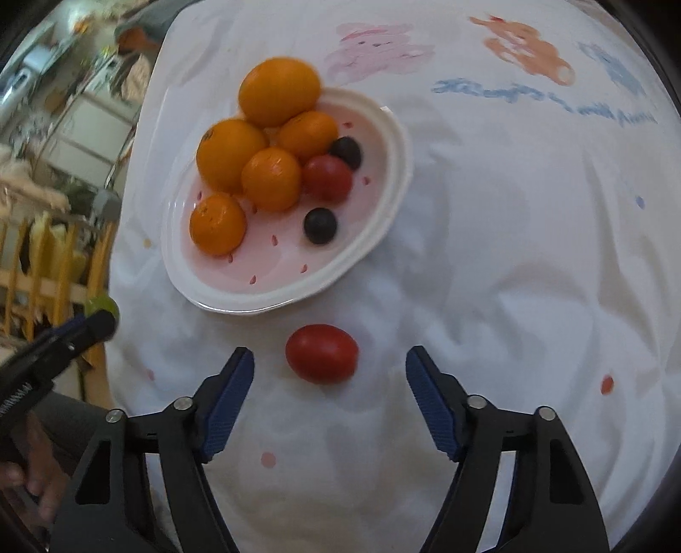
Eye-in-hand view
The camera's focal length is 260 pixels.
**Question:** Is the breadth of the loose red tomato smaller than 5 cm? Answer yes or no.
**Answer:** Yes.

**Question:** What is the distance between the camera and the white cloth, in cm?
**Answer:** 11.5 cm.

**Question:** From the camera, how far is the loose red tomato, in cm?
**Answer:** 12.6 cm.

